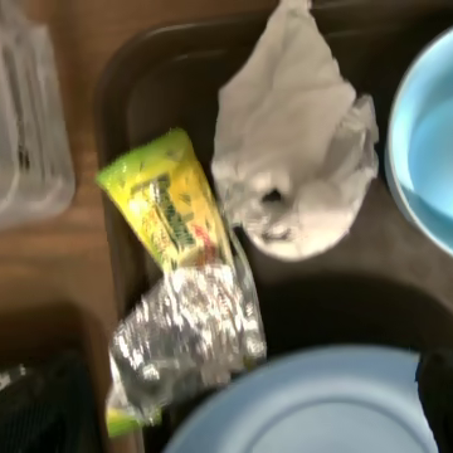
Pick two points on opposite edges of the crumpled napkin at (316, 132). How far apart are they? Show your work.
Actual size ≈ 8.3 cm
Endpoints: (217, 121), (377, 140)
Apparent size = √((377 - 217)² + (140 - 121)²) = 161 px
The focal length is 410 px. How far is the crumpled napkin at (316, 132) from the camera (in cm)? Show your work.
Distance = focal length × actual size / apparent size = 410 × 8.3 / 161 = 21.1 cm
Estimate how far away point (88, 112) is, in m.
0.236
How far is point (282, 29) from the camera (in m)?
0.208
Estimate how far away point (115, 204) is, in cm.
23.6
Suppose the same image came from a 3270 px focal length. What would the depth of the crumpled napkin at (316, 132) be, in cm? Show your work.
Distance = focal length × actual size / apparent size = 3270 × 8.3 / 161 = 168.6 cm
